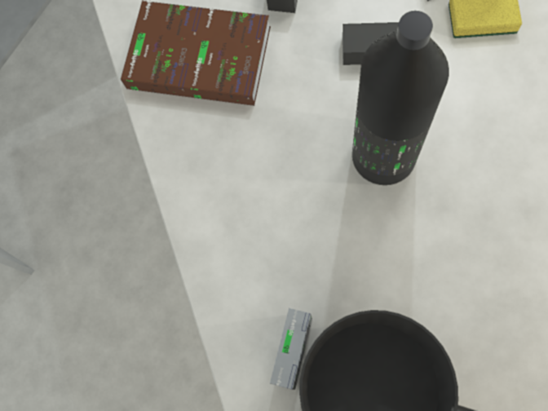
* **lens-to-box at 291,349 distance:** 69.7 centimeters
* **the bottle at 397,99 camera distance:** 58.5 centimeters
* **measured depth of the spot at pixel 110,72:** 172.2 centimeters
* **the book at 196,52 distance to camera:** 86.2 centimeters
